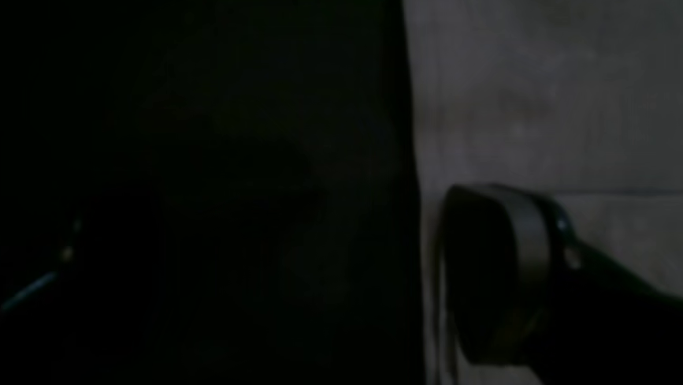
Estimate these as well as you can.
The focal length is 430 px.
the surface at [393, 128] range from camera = 15.6 centimeters
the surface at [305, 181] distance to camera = 16.0 centimeters
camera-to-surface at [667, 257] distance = 15.1 centimeters
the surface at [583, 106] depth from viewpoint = 14.9 centimeters
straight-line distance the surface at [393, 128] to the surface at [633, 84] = 7.7 centimeters
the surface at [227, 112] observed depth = 16.0 centimeters
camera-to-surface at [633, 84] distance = 14.8 centimeters
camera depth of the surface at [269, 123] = 15.9 centimeters
